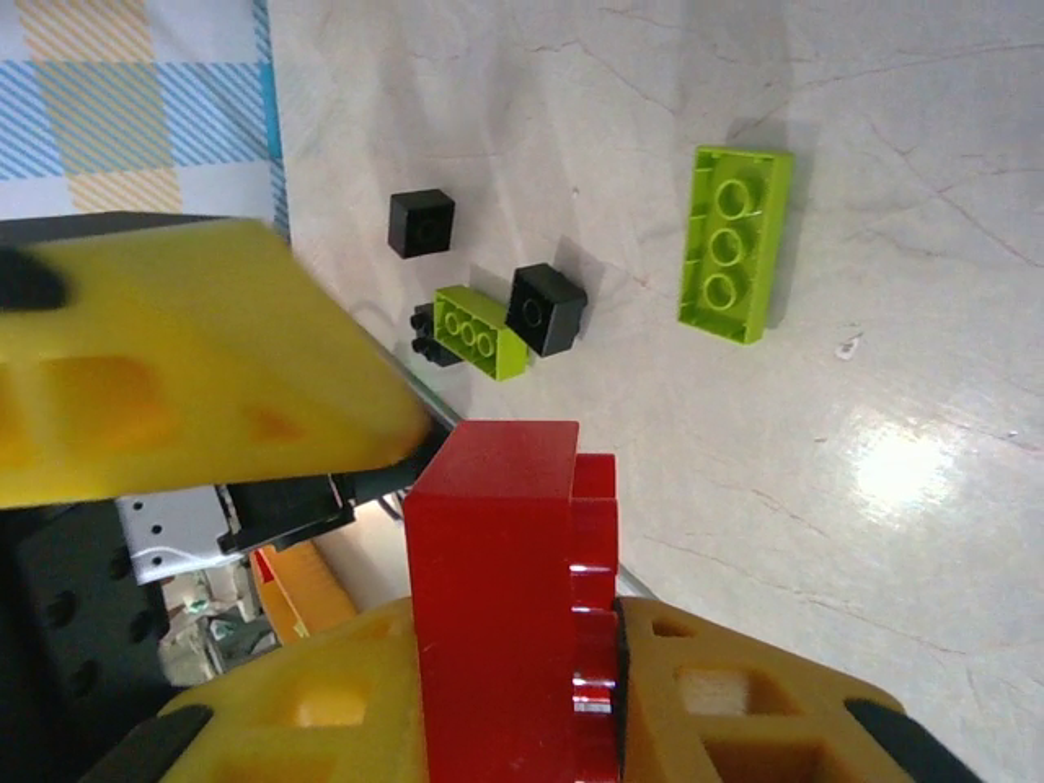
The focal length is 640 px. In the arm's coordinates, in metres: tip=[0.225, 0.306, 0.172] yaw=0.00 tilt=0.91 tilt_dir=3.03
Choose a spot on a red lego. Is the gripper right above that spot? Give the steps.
Red lego: pixel (506, 571)
Where the gripper would land: (959, 382)
Error right in the picture ≈ 0.008 m, after correcting for the viewing angle (in raw pixels, the point is left of the landing spot)
Error up in the picture ≈ 0.021 m, after correcting for the viewing angle (in raw pixels, the point is below the landing spot)
Picture right, in the arm's axes = (cos(yaw), sin(yaw)) = (cos(0.00), sin(0.00)) = (1.000, 0.000)
Picture up, in the arm's axes = (-sin(yaw), cos(yaw)) = (0.000, 1.000)
Move = error right * picture right + error up * picture up = 0.008 * (1.000, 0.000) + 0.021 * (0.000, 1.000) = (0.008, 0.021) m
Target = tip + move = (0.225, 0.306) + (0.008, 0.021) = (0.233, 0.327) m
Length of the move = sqrt(0.008^2 + 0.021^2) = 0.022 m
Lined up (within 0.02 m)? 0.022 >= 0.02, so no
